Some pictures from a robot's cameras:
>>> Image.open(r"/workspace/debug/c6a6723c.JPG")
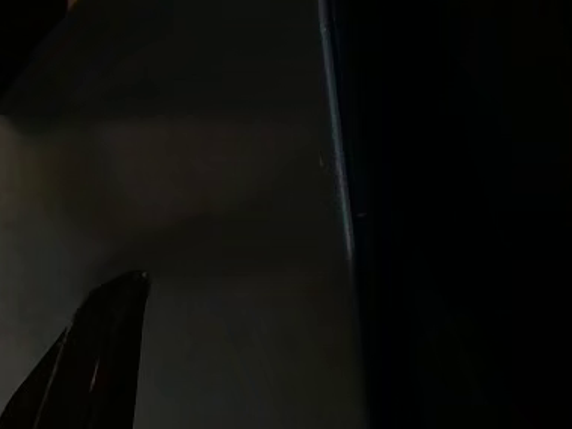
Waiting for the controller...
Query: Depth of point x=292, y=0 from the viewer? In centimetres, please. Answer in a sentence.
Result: Its depth is about 12.2 cm.
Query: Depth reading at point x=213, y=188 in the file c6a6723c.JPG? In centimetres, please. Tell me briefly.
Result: Looks like 13.7 cm.
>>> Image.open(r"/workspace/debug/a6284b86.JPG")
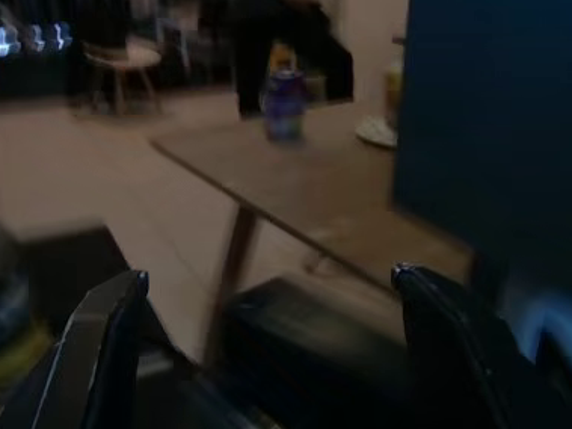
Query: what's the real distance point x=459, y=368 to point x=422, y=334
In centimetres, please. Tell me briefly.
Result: Approximately 1.2 cm.
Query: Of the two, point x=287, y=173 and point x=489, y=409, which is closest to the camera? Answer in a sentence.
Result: It's point x=489, y=409.
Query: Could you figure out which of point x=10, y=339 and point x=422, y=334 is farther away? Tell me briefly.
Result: Point x=10, y=339.
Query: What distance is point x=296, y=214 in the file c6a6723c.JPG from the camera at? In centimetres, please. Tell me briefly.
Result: Estimated at 11.8 cm.
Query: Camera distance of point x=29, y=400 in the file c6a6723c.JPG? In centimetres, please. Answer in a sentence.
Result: It's 7.9 cm away.
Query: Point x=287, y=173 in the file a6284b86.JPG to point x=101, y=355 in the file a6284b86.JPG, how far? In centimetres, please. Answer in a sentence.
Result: It comes to 98.5 cm.
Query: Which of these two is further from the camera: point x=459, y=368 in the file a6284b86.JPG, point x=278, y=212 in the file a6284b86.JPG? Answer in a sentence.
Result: I think point x=278, y=212 in the file a6284b86.JPG.
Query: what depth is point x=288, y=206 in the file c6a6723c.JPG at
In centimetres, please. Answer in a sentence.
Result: That's 12.0 cm.
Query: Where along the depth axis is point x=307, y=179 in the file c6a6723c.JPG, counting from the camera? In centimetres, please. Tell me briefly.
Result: Maybe 11.7 cm.
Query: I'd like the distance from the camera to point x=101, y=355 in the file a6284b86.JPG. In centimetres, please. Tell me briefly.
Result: Roughly 8.1 cm.
